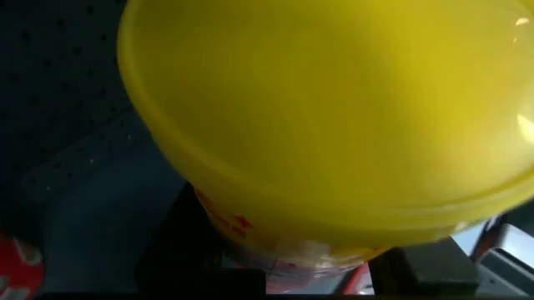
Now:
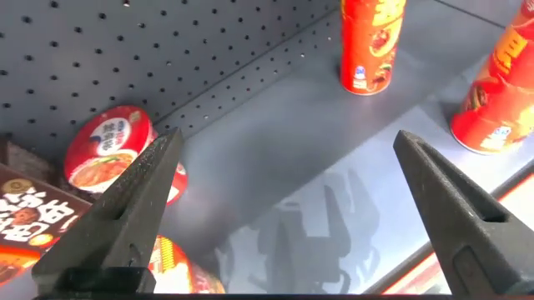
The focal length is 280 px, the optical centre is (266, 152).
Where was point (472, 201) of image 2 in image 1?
on the gripper
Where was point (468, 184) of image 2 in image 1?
on the gripper
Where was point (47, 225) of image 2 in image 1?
out of view
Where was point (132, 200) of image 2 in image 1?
on the gripper
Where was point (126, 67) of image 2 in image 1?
out of view
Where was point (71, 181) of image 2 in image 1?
out of view
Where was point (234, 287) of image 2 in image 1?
out of view
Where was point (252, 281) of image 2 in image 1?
out of view
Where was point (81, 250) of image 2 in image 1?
on the gripper
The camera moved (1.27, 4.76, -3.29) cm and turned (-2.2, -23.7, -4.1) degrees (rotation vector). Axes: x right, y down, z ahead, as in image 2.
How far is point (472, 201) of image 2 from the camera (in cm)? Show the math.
In image 1: it moves with the camera, so can't triangulate
Depth ≈ 8.0 cm
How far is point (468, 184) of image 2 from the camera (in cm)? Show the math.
In image 1: it moves with the camera, so can't triangulate
Depth ≈ 8.4 cm
